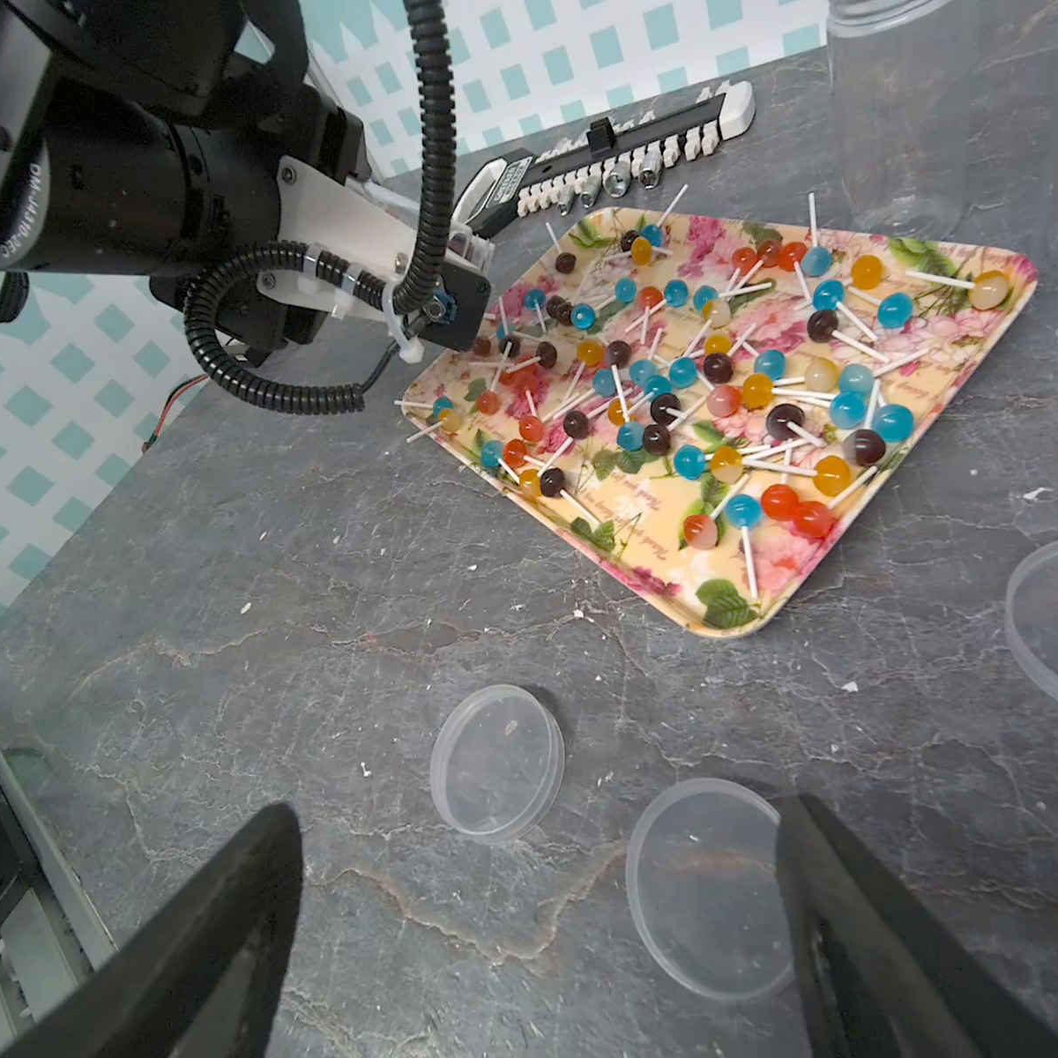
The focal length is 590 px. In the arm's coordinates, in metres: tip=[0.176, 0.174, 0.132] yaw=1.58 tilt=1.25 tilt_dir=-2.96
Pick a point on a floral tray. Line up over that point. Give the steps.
Floral tray: at (726, 622)
Spot straight below the gripper: (716, 968)
Offset right in the image ≈ 0.025 m
Offset up in the image ≈ 0.103 m
Image right, in the arm's axes = (cos(yaw), sin(yaw)) = (cos(1.58), sin(1.58)) = (-0.009, 1.000)
Image up, in the arm's axes = (-sin(yaw), cos(yaw)) = (-1.000, -0.009)
Move = offset right × image right + offset up × image up = 0.025 × (-0.009, 1.000) + 0.103 × (-1.000, -0.009) = (-0.103, 0.024) m
Goal = tip + move = (0.176, 0.174) + (-0.103, 0.024) = (0.073, 0.198) m
Length of the move = √((-0.103)² + 0.024²) = 0.106 m
Lined up to begin with (within 0.02 m)? 0.106 ≥ 0.02, so no
